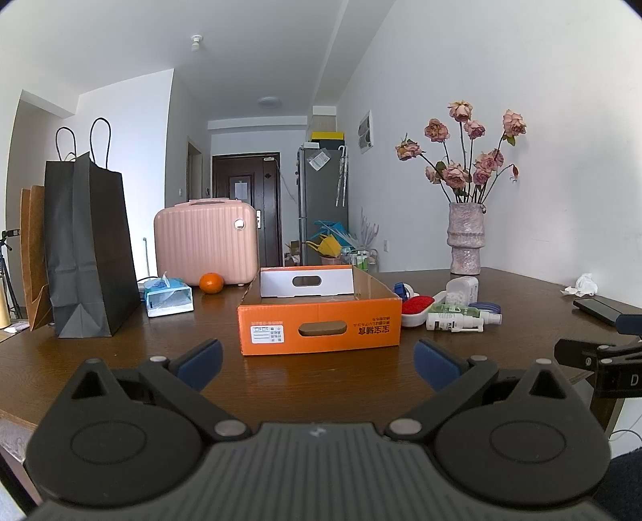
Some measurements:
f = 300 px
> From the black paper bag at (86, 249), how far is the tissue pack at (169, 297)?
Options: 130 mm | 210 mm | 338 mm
210 mm
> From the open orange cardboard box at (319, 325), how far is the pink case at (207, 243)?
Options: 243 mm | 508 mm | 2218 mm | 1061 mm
508 mm
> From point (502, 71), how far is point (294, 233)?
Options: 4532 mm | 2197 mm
4532 mm
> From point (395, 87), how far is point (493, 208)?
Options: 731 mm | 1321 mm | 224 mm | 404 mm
1321 mm
